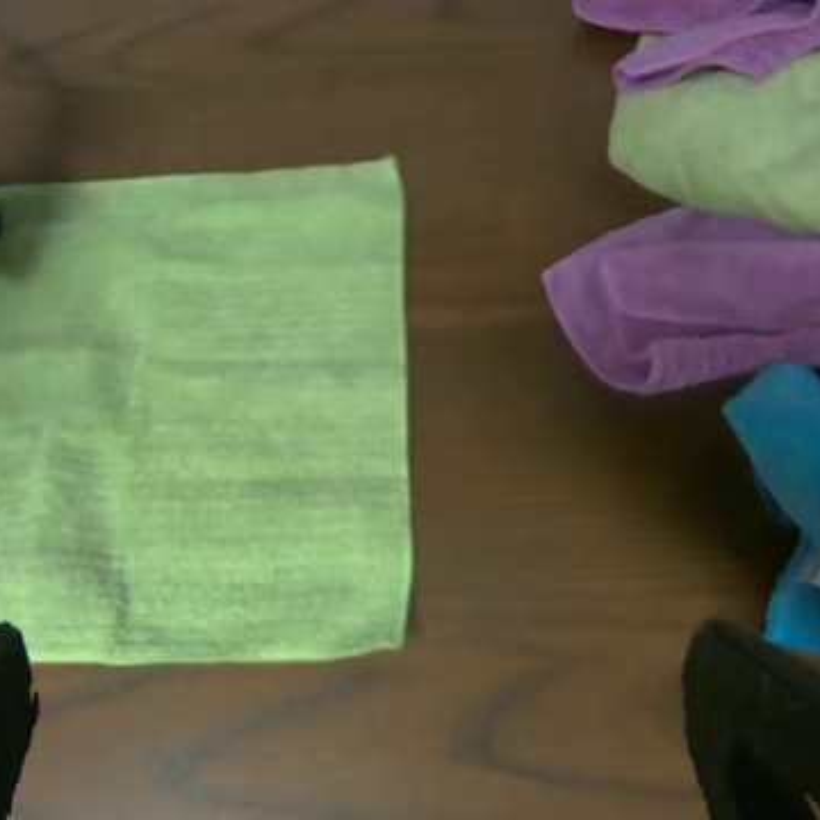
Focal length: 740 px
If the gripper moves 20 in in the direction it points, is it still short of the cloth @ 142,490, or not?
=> no
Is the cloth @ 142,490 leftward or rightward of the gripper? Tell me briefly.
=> The cloth @ 142,490 is positioned to the gripper's left.
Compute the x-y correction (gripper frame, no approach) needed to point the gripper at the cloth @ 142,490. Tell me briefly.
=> Go 4.4 in left and 5.3 in down.
